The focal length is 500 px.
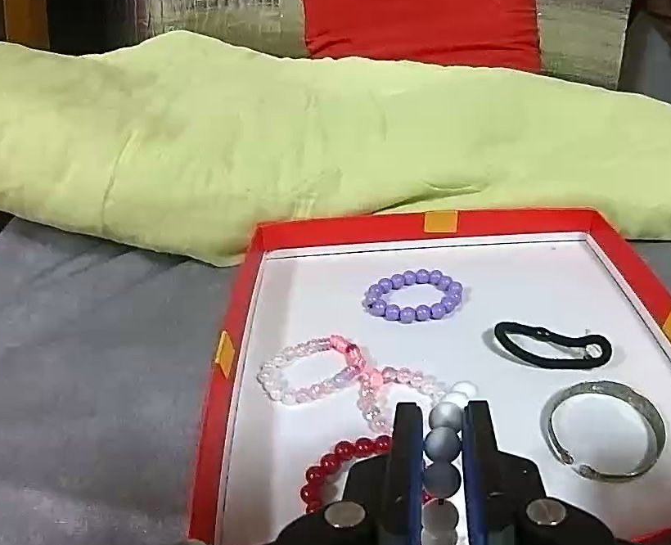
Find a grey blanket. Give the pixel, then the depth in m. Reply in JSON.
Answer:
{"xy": [24, 422], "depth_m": 0.252}

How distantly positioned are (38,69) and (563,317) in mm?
501

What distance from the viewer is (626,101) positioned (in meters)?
0.42

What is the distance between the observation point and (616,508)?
180 mm

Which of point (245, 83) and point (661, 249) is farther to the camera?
point (245, 83)

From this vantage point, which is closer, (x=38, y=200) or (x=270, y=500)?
(x=270, y=500)

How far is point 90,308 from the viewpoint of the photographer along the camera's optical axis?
0.34 metres

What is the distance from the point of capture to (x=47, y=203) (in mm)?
345

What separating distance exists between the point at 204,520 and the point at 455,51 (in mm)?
778

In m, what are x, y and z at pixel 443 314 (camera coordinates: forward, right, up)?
(0.303, 0.066, -0.026)

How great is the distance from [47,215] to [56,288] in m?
0.06

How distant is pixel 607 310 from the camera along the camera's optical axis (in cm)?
29.7

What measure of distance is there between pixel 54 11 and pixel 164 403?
0.80 m

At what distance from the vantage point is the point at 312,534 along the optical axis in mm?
73

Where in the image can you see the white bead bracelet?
[445, 462]

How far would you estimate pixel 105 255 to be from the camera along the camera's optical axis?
391 millimetres

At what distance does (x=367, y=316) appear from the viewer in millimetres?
311

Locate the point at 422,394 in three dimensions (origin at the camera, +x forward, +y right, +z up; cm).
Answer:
(25.0, 4.4, -6.3)

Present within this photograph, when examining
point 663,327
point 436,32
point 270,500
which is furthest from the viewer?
point 436,32
